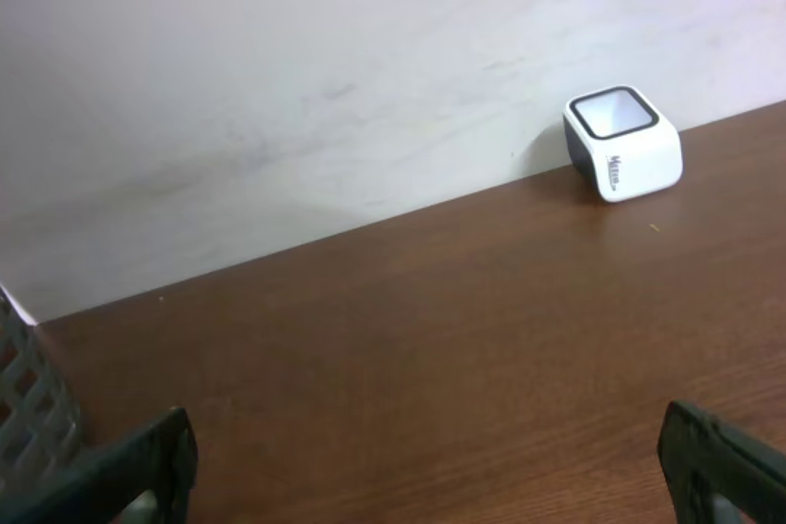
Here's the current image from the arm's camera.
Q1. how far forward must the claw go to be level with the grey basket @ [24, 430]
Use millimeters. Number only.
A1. 157

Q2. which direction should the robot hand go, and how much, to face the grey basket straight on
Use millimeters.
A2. left 269, down 163

